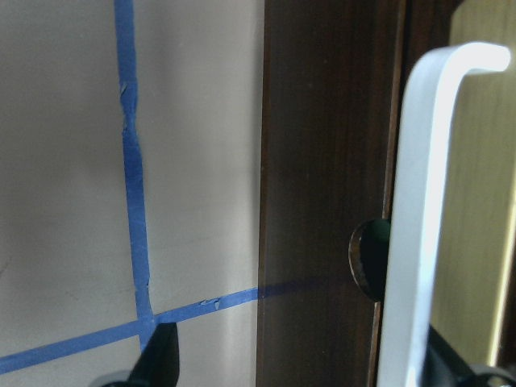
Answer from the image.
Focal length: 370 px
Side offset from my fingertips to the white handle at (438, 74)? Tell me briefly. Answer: Roughly 3.7cm to the right for the white handle at (438, 74).
